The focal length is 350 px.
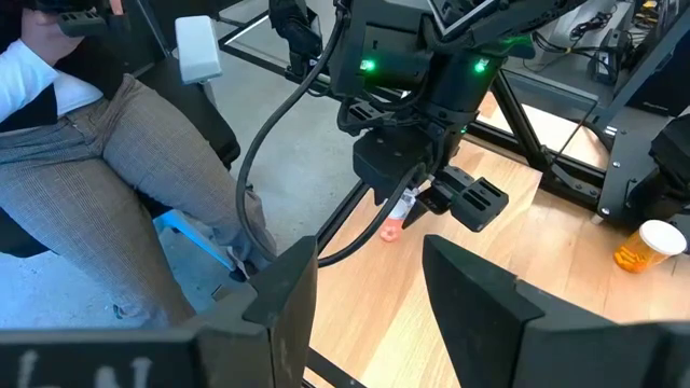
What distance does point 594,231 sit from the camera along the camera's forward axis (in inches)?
19.56

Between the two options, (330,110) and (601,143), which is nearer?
(601,143)

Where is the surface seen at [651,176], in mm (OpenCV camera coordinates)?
(415, -21, 466)

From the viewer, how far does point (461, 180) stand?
12.67 inches

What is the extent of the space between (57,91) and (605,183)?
0.887 metres

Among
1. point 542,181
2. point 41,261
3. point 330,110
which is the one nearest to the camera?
point 542,181

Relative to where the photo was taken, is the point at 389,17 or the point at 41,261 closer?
the point at 389,17

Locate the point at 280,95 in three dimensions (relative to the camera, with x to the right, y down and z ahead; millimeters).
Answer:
(-372, -558, 2023)

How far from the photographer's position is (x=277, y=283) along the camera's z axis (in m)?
0.073

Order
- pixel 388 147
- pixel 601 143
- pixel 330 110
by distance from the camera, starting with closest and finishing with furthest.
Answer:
pixel 388 147, pixel 601 143, pixel 330 110

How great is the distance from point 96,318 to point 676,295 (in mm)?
1542

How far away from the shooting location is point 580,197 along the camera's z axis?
1.693 feet

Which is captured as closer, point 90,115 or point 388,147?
point 388,147

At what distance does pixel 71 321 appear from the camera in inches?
47.48

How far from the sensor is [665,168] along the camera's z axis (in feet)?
1.411

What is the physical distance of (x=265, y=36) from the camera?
2393 mm

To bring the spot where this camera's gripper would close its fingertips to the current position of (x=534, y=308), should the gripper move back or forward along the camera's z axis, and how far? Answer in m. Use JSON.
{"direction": "back", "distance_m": 0.047}

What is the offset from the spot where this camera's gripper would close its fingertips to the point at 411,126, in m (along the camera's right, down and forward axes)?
(0.047, -0.075, 0.194)

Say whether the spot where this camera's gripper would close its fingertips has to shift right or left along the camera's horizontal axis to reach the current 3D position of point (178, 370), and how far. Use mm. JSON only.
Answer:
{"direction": "left", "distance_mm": 28}

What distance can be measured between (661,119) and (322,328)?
266.5cm

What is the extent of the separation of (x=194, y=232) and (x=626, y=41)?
2.865 m

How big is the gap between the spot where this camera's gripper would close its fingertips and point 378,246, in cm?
32.9

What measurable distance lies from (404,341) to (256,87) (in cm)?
195.5

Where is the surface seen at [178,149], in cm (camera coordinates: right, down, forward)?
(-36.2, -9.2, 75.6)

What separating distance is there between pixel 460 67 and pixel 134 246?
760 millimetres

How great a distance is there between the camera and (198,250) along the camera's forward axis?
1.399 metres

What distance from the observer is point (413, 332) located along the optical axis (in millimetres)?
370
